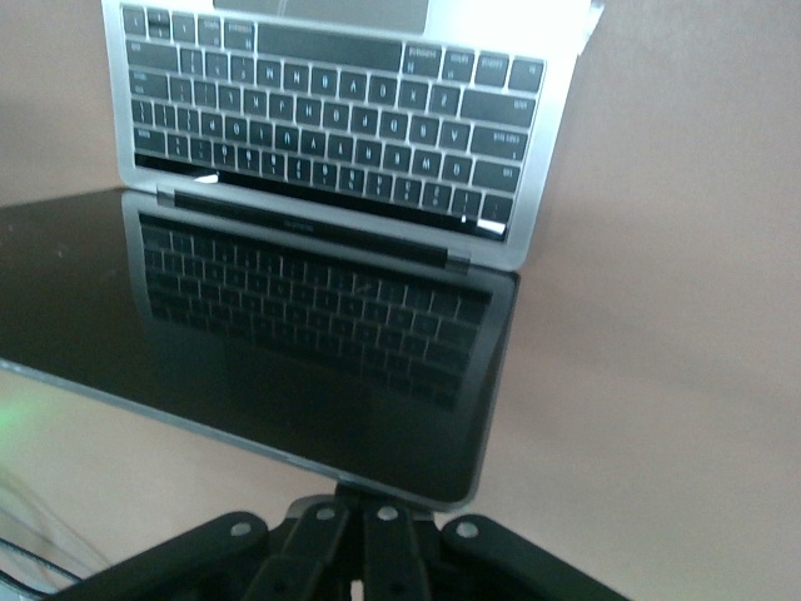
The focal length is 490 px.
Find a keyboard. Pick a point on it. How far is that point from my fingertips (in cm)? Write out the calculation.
Where the fingertips would meet: at (371, 478), depth ≈ 16.4 cm
Keyboard: at (404, 130), depth ≈ 29.0 cm
Ahead = object depth - fingertip depth = 29.0 - 16.4 = 12.6 cm
Right of the fingertips ≈ 1.2 cm
Down from the fingertips ≈ -16.3 cm
Total distance = √(ahead² + right² + down²) = √(12.6² + 1.2² + (-16.3)²) = 20.6 cm
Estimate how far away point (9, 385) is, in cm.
50.5
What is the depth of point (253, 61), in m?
0.301
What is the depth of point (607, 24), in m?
0.251
